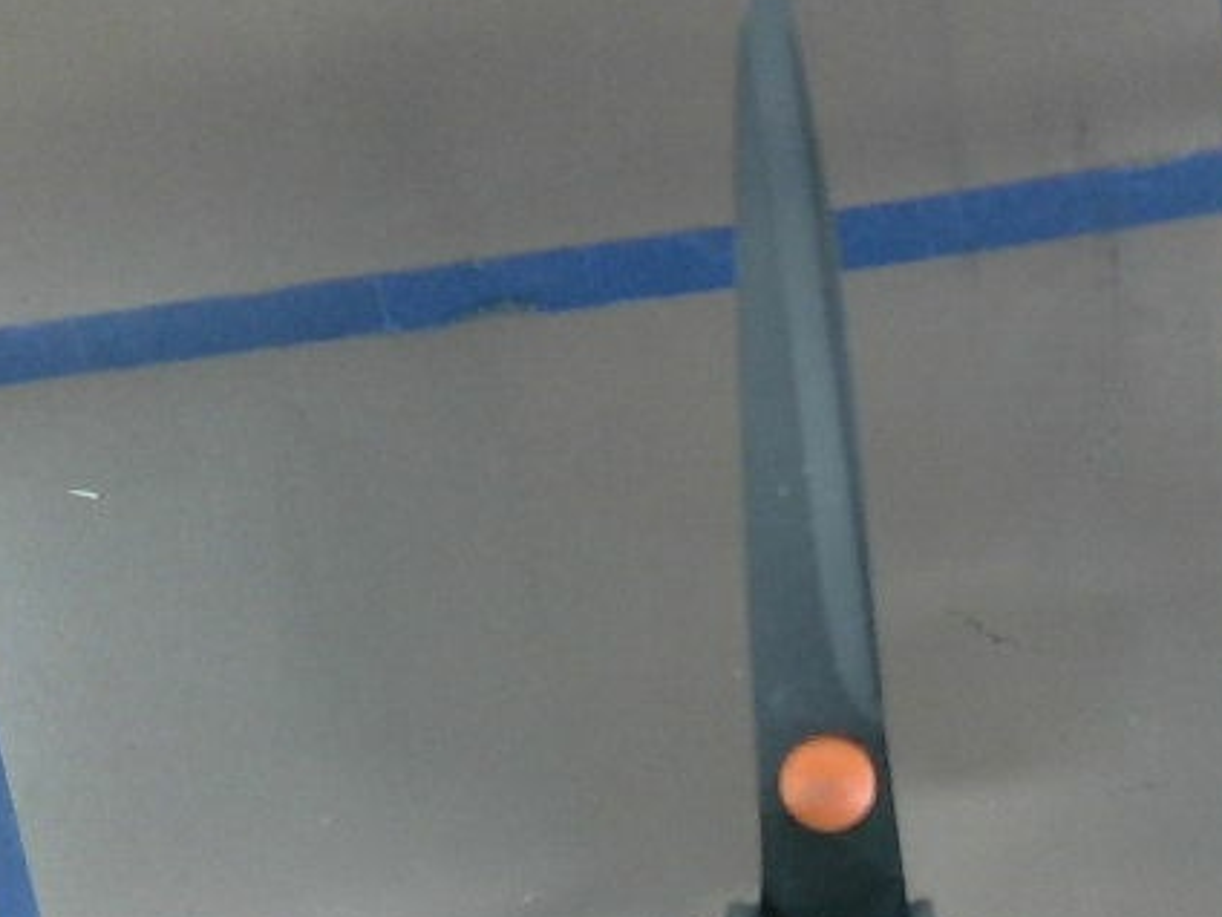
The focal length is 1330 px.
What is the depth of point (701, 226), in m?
0.226
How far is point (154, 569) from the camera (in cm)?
24.2
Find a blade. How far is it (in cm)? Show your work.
Pixel: (834, 895)
Edge pixels: (744, 474), (856, 468)
Apparent size = √((856 - 744)² + (474 - 468)²) = 112 px
Physical size ≈ 1.2 cm
Distance from the camera = focal length × physical size / apparent size = 1330 × 1.2 / 112 = 14.2 cm
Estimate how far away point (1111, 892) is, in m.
0.239
